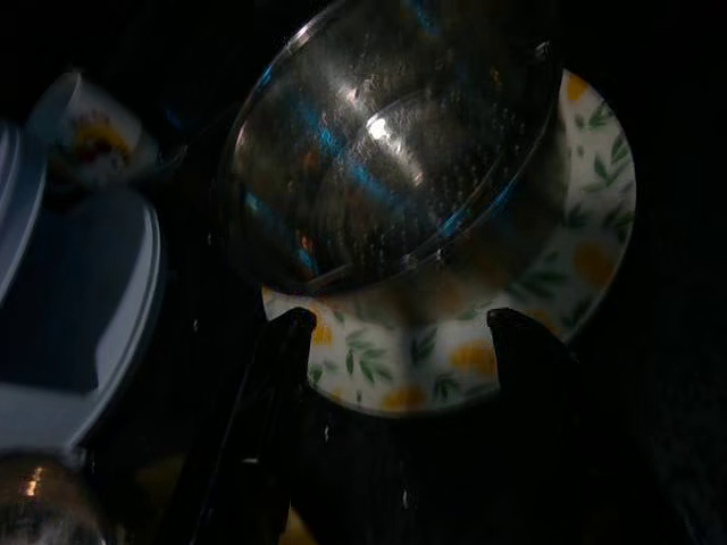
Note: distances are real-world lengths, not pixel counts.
The vector from the spot at (350, 433) to the spot at (40, 481) has a length of 14 centimetres.
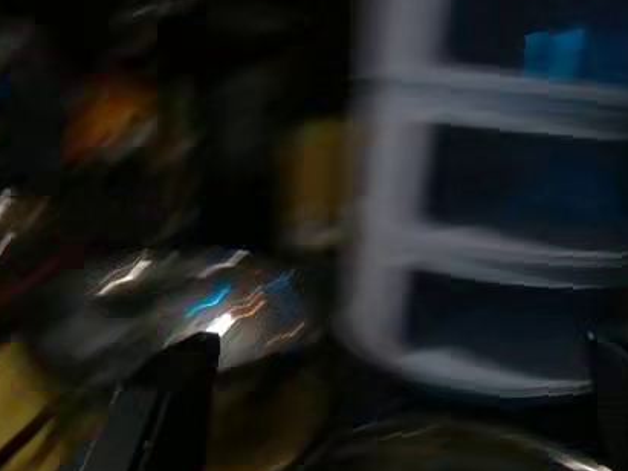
The vector from the spot at (113, 279) to the spot at (482, 393) has a length of 26 centimetres.
